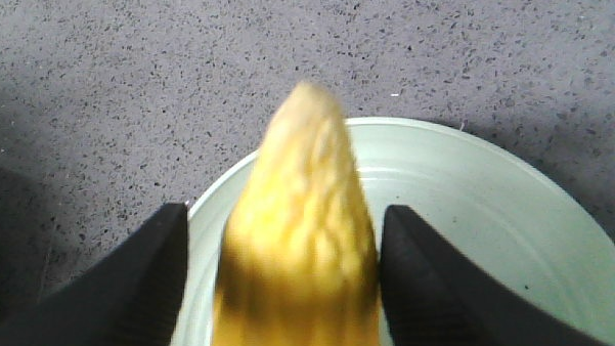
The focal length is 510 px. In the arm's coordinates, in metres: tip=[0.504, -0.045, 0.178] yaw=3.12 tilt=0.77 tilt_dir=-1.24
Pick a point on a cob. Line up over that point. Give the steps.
Cob: pixel (295, 307)
Spot straight below the gripper: (286, 243)
Gap right in the picture ≈ 0.006 m
Gap up in the picture ≈ -0.014 m
Picture right, in the arm's axes = (cos(yaw), sin(yaw)) = (cos(3.12), sin(3.12)) = (-1.000, 0.022)
Picture up, in the arm's axes = (-sin(yaw), cos(yaw)) = (-0.022, -1.000)
Move = gap right × picture right + gap up × picture up = 0.006 × (-1.000, 0.022) + (-0.014) × (-0.022, -1.000) = (-0.006, 0.014) m
Goal = tip + move = (0.504, -0.045) + (-0.006, 0.014) = (0.498, -0.031) m
Length of the move = √((-0.006)² + 0.014²) = 0.015 m
Lined up to begin with (within 0.02 m)? 0.015 < 0.02, so yes
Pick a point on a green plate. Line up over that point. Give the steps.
Green plate: pixel (511, 220)
Spot straight below the gripper: (286, 243)
Gap right in the picture ≈ 0.061 m
Gap up in the picture ≈ 0.018 m
Picture right, in the arm's axes = (cos(yaw), sin(yaw)) = (cos(3.12), sin(3.12)) = (-1.000, 0.022)
Picture up, in the arm's axes = (-sin(yaw), cos(yaw)) = (-0.022, -1.000)
Move = gap right × picture right + gap up × picture up = 0.061 × (-1.000, 0.022) + 0.018 × (-0.022, -1.000) = (-0.061, -0.017) m
Goal = tip + move = (0.504, -0.045) + (-0.061, -0.017) = (0.443, -0.062) m
Length of the move = √((-0.061)² + (-0.017)²) = 0.063 m
Lined up to begin with (within 0.02 m)? 0.063 ≥ 0.02, so no
